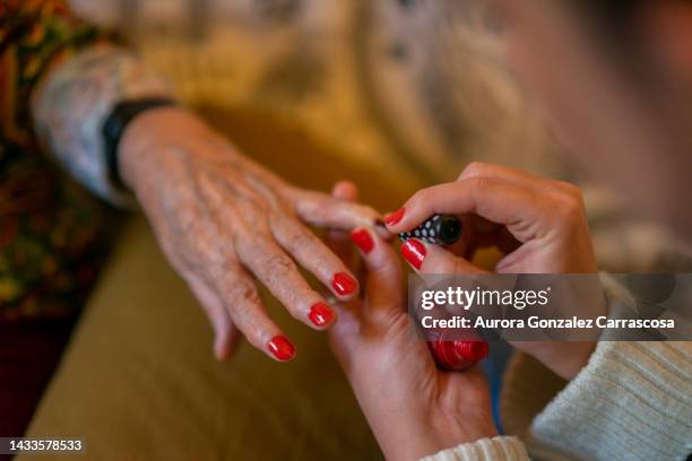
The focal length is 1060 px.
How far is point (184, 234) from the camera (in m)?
0.655
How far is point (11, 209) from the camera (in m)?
0.700
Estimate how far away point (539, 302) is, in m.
0.559
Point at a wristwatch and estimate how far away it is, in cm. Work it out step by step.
Location: (120, 127)
Endpoints: (109, 179), (143, 98)
Size in pixels = √((143 − 109)² + (179 − 98)²) = 88 px
Physical size ≈ 6.0 cm
Depth = focal length × physical size / size in pixels = 1060 × 6.0 / 88 = 72.3 cm
